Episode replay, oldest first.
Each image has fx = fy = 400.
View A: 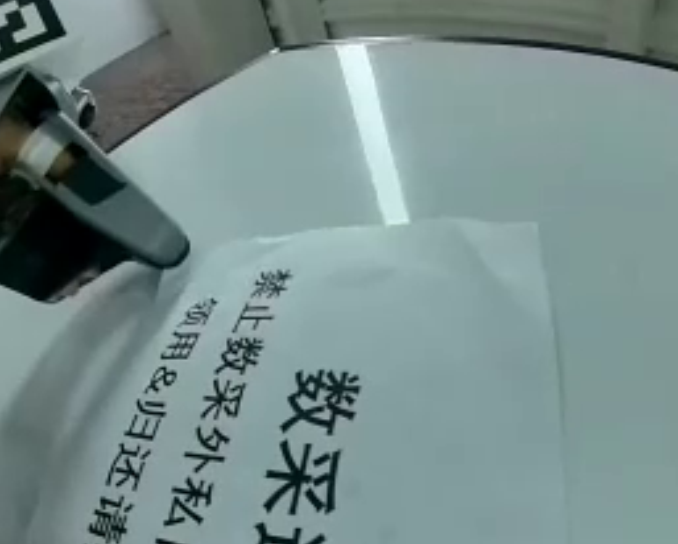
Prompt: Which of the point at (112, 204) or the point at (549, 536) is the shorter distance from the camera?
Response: The point at (549, 536)

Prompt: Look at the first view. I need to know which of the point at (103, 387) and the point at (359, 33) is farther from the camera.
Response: The point at (359, 33)

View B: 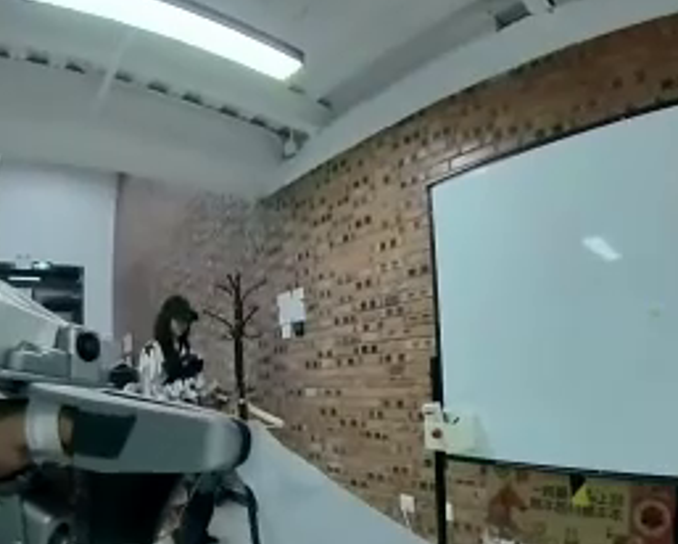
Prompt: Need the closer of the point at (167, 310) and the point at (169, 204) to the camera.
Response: The point at (167, 310)

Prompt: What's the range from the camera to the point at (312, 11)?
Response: ~2522 millimetres

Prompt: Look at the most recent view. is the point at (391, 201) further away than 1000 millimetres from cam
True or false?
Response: True

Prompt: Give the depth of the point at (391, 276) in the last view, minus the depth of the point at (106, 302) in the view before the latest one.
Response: 2324 millimetres

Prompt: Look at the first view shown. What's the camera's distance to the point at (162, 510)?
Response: ~135 millimetres

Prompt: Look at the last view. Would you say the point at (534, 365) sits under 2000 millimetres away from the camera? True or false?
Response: True

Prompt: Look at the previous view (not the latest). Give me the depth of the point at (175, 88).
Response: ~3381 millimetres

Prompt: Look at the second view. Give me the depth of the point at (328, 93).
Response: ~3217 millimetres

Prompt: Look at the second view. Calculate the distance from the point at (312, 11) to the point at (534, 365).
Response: ~2546 millimetres

